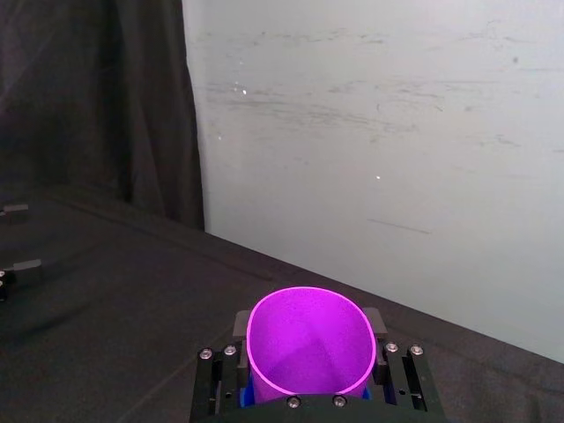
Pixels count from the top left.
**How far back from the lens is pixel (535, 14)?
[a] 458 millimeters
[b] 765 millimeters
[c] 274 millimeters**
[a]

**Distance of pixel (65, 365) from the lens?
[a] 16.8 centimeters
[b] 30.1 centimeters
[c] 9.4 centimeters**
[b]

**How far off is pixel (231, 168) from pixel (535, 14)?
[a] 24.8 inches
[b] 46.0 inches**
[a]

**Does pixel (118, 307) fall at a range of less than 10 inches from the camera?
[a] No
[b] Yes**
[a]

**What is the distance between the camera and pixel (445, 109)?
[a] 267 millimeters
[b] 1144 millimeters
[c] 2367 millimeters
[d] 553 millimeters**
[d]

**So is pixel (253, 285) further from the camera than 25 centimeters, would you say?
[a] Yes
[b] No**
[a]

